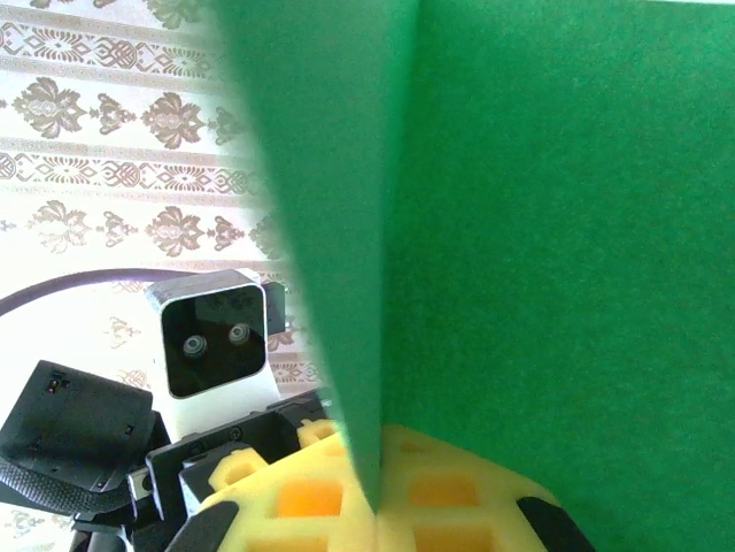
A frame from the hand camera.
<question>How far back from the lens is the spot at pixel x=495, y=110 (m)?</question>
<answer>0.107 m or so.</answer>
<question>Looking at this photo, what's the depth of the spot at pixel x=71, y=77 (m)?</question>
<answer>About 0.525 m.</answer>
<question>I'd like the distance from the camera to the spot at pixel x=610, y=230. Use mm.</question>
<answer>Roughly 103 mm.</answer>
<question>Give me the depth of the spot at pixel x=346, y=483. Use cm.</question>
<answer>Its depth is about 6.8 cm.</answer>
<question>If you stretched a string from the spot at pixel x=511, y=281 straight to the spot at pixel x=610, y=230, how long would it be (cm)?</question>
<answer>They're about 2.5 cm apart.</answer>
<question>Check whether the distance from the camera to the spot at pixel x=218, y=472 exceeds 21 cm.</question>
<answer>no</answer>
